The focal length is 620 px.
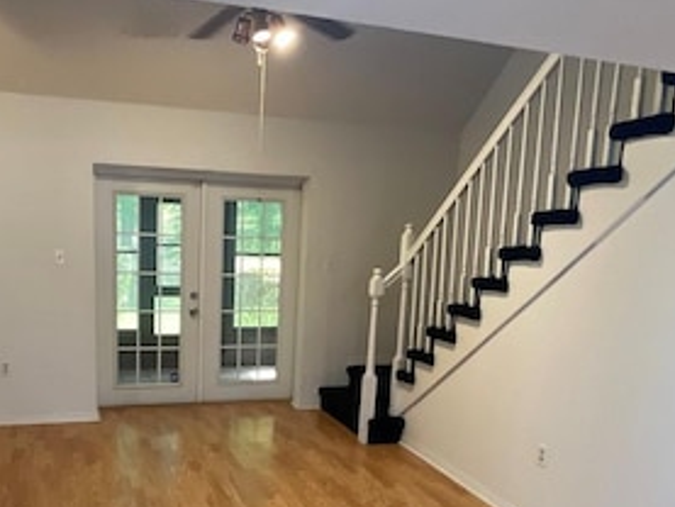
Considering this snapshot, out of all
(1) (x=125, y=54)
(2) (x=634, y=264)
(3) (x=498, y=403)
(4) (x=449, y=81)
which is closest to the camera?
(2) (x=634, y=264)

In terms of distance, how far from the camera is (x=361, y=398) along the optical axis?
4.63 meters

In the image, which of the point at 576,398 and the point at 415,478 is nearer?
the point at 576,398

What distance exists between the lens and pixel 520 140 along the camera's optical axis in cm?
385

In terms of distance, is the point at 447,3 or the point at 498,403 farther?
the point at 498,403

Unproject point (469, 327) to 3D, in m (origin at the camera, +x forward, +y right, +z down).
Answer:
(3.90, 0.78, 0.49)

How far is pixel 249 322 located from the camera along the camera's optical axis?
18.3ft

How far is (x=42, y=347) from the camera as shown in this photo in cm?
455

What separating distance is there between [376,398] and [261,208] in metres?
1.98

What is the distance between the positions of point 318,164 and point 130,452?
9.29ft

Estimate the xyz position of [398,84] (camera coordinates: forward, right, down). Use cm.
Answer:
(523, 43, -128)

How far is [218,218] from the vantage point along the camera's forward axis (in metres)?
5.37

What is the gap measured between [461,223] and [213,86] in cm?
211

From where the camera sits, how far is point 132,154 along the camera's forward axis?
4.81 meters

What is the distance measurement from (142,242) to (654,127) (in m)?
3.77

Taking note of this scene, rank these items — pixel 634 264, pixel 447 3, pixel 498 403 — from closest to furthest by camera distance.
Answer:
pixel 447 3 < pixel 634 264 < pixel 498 403

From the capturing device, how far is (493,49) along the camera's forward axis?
17.5ft

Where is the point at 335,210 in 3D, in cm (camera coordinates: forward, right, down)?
(553, -6, -32)

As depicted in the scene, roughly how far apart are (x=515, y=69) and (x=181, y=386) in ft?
12.6

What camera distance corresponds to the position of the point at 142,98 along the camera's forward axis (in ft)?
15.7

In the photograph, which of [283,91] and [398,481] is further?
[283,91]

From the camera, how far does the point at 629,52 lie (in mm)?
2197

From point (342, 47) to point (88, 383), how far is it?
10.4ft
